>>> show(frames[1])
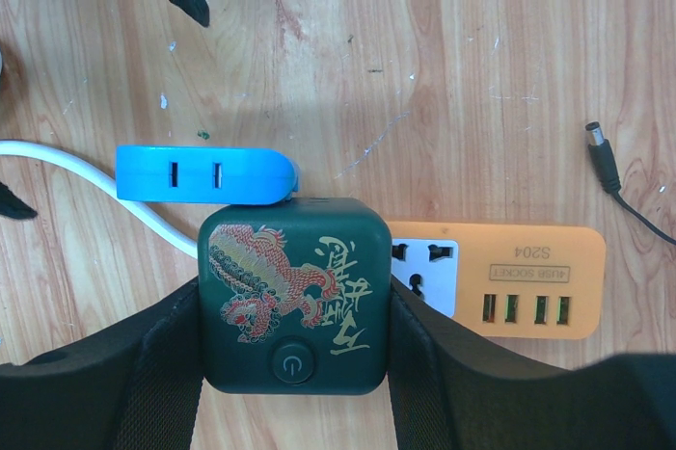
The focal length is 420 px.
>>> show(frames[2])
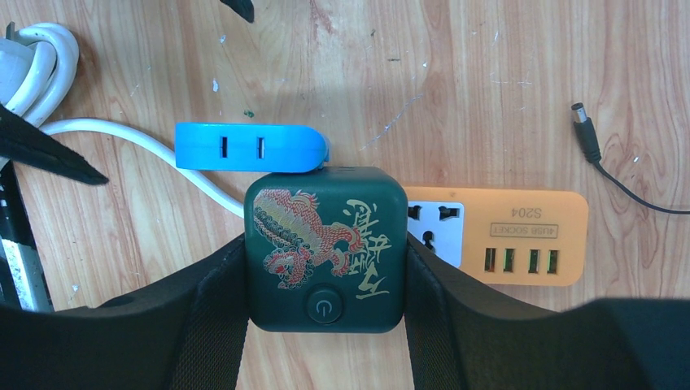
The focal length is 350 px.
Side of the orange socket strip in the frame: right.
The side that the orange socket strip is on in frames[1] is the right.
